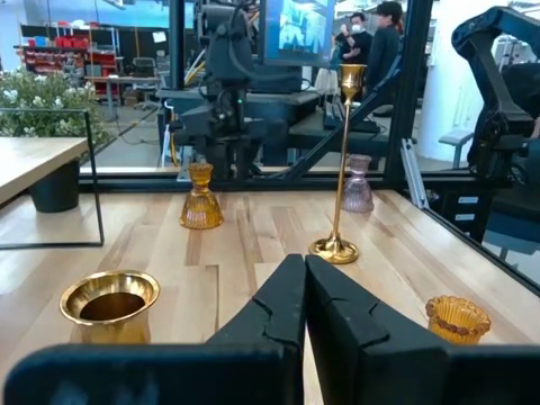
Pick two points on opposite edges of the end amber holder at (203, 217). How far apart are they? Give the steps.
True size ≈ 9.9 cm
Edges: (201, 163), (201, 228)
Apparent size = 228 − 163 = 65 px
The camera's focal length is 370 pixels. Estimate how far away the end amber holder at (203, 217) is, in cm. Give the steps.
Depth = focal length × true size ÷ apparent size = 370 × 9.9 ÷ 65 = 56.4 cm
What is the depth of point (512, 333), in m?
0.360
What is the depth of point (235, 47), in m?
0.513
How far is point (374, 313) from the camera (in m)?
0.069
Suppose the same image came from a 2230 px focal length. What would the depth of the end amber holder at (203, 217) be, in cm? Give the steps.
Depth = focal length × true size ÷ apparent size = 2230 × 9.9 ÷ 65 = 339.6 cm
